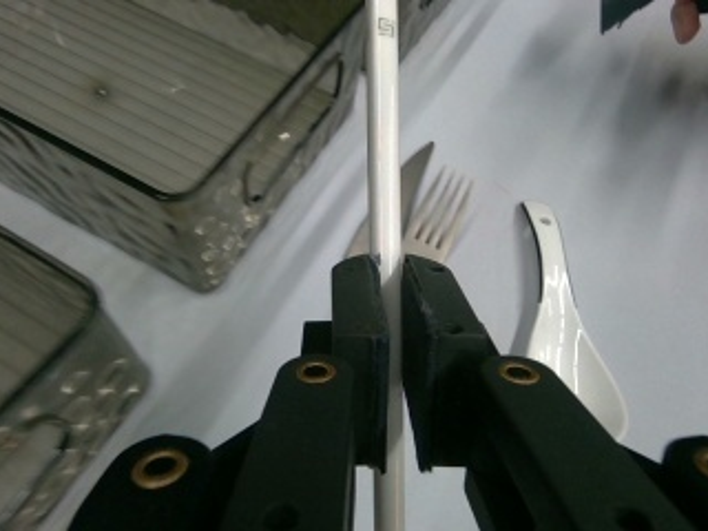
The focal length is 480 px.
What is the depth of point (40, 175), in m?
0.202
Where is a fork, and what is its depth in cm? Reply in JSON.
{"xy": [434, 226], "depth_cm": 25.6}
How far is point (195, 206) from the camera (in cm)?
16.6
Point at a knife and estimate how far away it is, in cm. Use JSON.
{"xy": [414, 164], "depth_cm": 27.1}
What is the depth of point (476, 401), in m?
0.072
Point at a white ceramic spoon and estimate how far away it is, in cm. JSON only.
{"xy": [560, 348], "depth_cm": 23.0}
